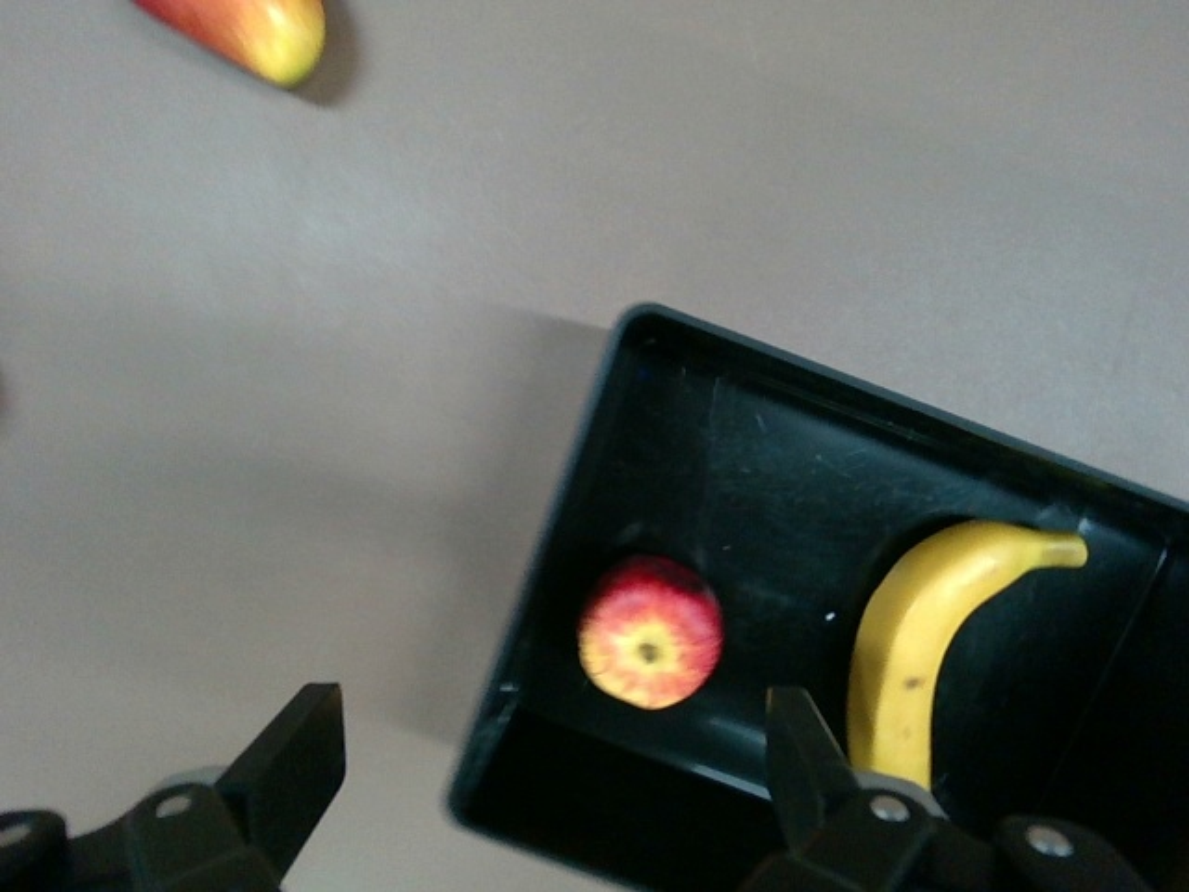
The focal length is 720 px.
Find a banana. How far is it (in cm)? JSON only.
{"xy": [968, 562], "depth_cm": 35.5}
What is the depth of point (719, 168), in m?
0.369
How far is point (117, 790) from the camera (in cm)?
44.1
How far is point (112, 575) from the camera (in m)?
0.420
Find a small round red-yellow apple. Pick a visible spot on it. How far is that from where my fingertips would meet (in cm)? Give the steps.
Where the fingertips would meet: at (555, 726), depth ≈ 16.4 cm
Small round red-yellow apple: at (651, 627), depth ≈ 33.4 cm
Forward = object depth − fingertip depth = 33.4 − 16.4 = 17.0 cm
Right of the fingertips ≈ 3.4 cm
Down from the fingertips ≈ 1.8 cm
Straight-line distance = √(forward² + right² + down²) = √(17.0² + 3.4² + 1.8²) = 17.4 cm
